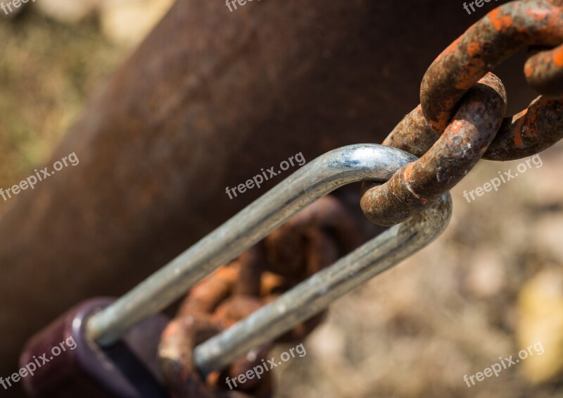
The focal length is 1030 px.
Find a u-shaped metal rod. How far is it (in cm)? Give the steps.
Location: (244, 231)
Edges: (89, 332), (388, 146)
Size in the image = √((388 - 89)² + (332 - 146)²) = 352 px
Physical size ≈ 5.3 cm
Depth = focal length · physical size / size in the image = 1030 · 5.3 / 352 = 15.5 cm
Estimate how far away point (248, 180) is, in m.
0.20
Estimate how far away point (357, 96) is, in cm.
18.0
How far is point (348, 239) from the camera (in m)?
0.20
